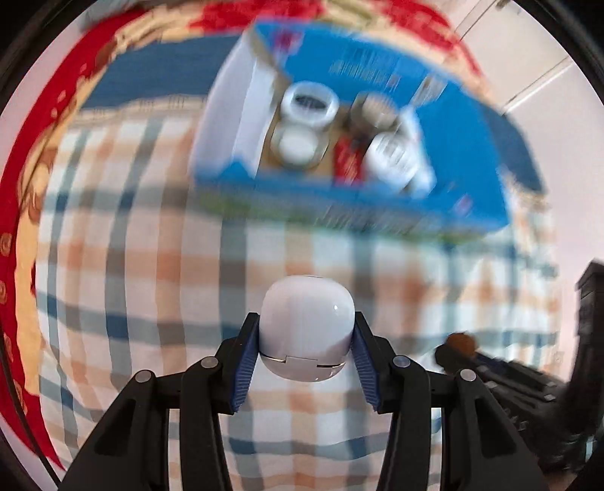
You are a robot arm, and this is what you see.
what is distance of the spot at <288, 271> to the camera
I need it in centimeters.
24.0 centimetres
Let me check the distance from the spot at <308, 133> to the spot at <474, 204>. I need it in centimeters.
22.9 centimetres
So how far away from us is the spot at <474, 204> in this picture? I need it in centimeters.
23.7 centimetres
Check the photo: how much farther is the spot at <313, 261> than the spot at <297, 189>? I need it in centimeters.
9.9 centimetres
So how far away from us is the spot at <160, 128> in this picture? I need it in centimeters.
22.8 centimetres
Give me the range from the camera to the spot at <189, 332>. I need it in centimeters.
21.2 centimetres
